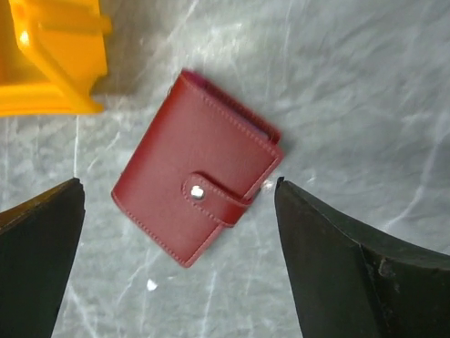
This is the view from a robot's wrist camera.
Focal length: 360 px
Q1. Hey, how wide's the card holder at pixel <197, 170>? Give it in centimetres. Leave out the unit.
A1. 8.0

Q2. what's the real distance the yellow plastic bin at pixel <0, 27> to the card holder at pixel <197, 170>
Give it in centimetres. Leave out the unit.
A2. 19.7

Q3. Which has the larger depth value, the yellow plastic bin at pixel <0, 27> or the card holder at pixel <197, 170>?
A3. yellow plastic bin

